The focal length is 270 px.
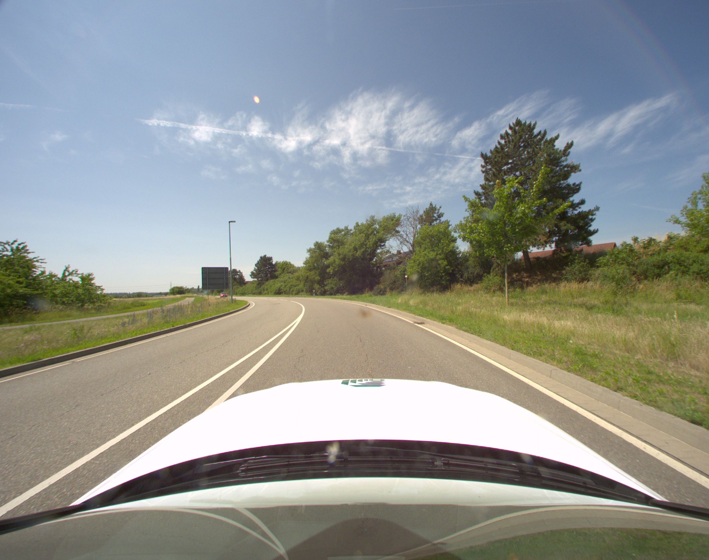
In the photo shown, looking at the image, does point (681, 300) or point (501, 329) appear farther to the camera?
point (681, 300)

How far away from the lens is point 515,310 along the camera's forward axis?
918 cm

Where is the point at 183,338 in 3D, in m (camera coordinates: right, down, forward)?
(-5.85, 1.96, 8.82)

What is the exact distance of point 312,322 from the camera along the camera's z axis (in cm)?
1058

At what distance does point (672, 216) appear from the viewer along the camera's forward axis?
1618cm

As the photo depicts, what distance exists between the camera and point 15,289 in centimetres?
2068

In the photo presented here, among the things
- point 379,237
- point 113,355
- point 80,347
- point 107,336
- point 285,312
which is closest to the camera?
point 113,355

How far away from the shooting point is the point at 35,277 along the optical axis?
2340 centimetres

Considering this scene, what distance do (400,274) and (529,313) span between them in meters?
24.0

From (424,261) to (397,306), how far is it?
999cm

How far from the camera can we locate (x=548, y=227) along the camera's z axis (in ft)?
60.7

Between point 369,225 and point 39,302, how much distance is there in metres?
35.6

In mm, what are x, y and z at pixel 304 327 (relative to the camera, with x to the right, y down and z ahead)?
(-1950, 1711, 9420)

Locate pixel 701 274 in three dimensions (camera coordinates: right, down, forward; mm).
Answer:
(16643, -199, 12911)

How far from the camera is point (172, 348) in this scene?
7.21m

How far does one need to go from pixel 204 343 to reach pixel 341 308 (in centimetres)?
966

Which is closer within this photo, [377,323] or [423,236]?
[377,323]

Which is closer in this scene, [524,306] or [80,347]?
[80,347]

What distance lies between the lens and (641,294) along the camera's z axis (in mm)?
12177

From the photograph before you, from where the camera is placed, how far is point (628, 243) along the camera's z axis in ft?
51.3

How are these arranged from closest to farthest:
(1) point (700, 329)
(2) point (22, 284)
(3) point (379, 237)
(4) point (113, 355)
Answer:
(1) point (700, 329) < (4) point (113, 355) < (2) point (22, 284) < (3) point (379, 237)

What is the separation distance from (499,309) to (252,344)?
8.63 m

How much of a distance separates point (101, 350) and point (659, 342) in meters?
13.1
